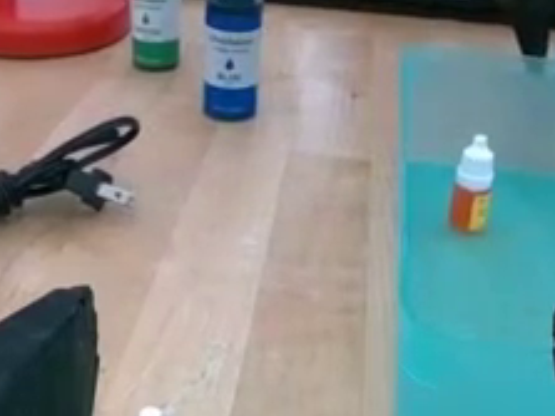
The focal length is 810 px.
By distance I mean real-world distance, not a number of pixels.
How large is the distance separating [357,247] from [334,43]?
0.962ft

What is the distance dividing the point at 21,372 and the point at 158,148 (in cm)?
41.2

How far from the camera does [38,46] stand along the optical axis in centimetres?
59.2

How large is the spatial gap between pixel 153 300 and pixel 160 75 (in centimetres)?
25.5

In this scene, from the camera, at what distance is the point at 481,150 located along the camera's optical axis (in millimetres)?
411

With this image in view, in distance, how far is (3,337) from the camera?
87 mm

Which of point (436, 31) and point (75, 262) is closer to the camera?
point (75, 262)

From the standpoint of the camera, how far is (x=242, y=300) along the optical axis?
37.3cm

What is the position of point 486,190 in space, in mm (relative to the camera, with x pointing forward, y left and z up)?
(416, -106, 9)

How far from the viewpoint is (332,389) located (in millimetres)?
330

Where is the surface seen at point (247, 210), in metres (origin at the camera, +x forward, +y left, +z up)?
(0.436, 0.017, -0.001)

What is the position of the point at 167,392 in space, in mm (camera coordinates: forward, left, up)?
(325, 44, -73)

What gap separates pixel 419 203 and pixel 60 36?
0.309 meters

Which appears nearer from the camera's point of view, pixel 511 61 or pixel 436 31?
pixel 511 61

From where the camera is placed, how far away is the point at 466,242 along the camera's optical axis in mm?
424

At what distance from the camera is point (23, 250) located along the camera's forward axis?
1.270 ft

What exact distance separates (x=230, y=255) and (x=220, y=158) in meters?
0.096

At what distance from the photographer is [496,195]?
0.466 m

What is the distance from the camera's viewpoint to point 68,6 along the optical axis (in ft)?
2.038

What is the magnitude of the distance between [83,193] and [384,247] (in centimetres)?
15.5
